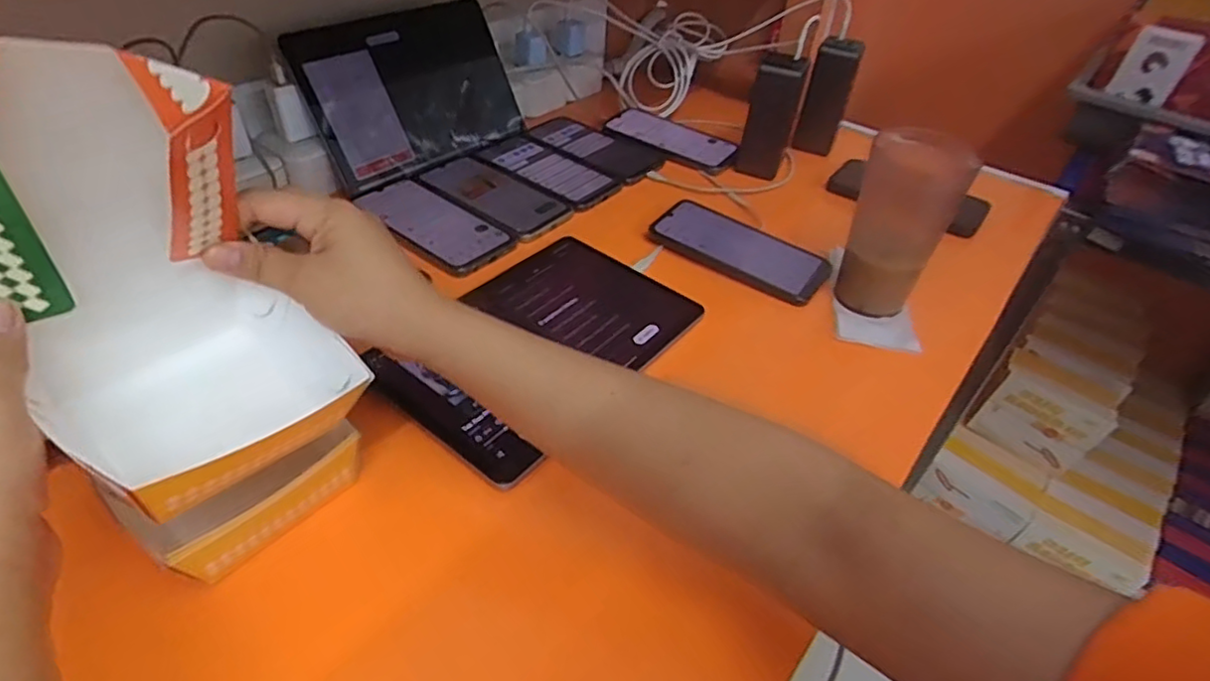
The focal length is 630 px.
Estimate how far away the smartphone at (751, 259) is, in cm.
62.5
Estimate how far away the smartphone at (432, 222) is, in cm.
62.4
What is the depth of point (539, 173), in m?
0.721
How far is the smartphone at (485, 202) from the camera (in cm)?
67.5
